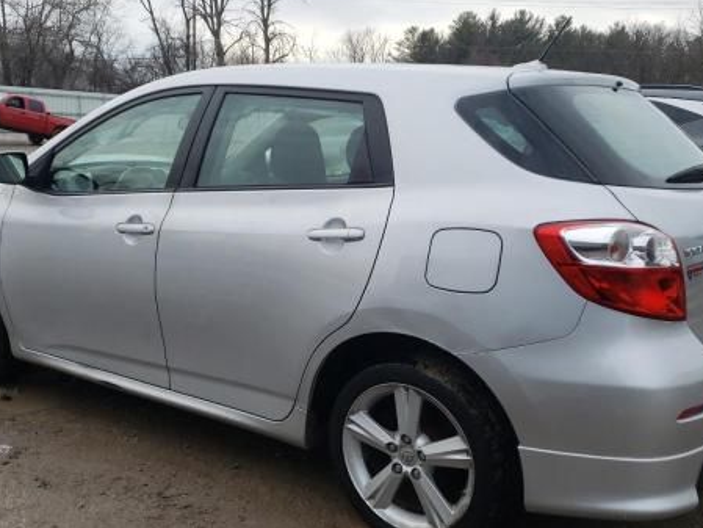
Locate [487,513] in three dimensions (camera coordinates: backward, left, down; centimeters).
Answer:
(-268, -45, 81)

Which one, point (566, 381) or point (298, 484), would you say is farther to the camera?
point (298, 484)

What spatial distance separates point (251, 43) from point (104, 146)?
4655cm

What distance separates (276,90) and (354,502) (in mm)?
1629

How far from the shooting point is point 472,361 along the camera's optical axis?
2.59m

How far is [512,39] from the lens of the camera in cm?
5014

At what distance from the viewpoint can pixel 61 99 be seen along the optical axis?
4013 centimetres

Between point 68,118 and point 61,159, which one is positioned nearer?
point 61,159

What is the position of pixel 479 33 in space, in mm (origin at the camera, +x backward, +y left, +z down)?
(-57892, -8753, -15697)

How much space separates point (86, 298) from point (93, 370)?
357 millimetres

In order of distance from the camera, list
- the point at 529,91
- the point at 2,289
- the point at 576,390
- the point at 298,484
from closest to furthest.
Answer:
the point at 576,390 → the point at 529,91 → the point at 298,484 → the point at 2,289

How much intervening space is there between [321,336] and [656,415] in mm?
1126

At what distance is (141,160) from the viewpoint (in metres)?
3.74

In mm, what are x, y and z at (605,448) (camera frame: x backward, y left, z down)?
(-2446, -749, 546)

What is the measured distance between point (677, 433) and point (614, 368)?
10.9 inches

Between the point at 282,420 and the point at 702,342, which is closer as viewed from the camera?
the point at 702,342

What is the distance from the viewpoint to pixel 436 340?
264 cm

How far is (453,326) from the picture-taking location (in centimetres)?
259

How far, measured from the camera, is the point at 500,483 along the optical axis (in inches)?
104

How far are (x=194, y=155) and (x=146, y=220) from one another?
34cm

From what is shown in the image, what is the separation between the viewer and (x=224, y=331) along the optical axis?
3.20 meters

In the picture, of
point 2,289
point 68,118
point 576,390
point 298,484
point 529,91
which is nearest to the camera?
point 576,390

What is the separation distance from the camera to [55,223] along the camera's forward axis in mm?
3816
